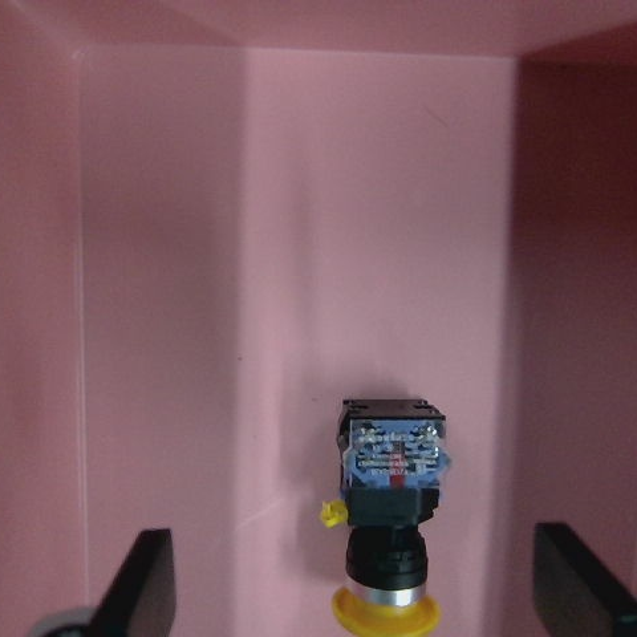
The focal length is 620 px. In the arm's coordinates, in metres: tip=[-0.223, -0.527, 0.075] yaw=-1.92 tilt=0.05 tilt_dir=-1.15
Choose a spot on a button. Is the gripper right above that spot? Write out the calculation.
Button: pixel (393, 511)
Spot straight below the gripper: (338, 494)
Gap right in the image ≈ 0.017 m
Gap up in the image ≈ -0.005 m
Image right, in the arm's axes = (cos(yaw), sin(yaw)) = (cos(-1.92), sin(-1.92)) = (-0.342, -0.940)
Image up, in the arm's axes = (-sin(yaw), cos(yaw)) = (0.940, -0.342)
Move = gap right · image right + gap up · image up = 0.017 · (-0.342, -0.940) + (-0.005) · (0.940, -0.342) = (-0.011, -0.014) m
New position = tip + move = (-0.223, -0.527) + (-0.011, -0.014) = (-0.234, -0.541) m
Length of the move = √((-0.011)² + (-0.014)²) = 0.018 m
Lined up (within 0.02 m)? 0.018 < 0.02, so yes
